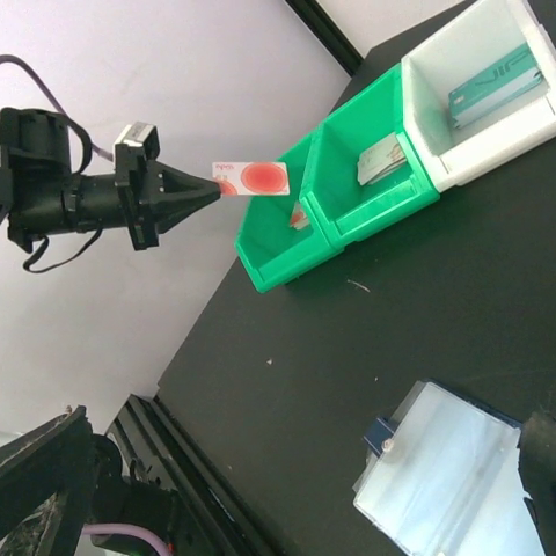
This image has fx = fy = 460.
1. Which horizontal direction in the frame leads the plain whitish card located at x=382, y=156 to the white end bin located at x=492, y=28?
right
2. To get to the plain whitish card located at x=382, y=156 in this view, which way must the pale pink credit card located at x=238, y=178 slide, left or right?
right
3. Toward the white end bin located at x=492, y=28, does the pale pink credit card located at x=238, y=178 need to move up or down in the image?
up
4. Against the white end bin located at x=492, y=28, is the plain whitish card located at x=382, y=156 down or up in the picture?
down
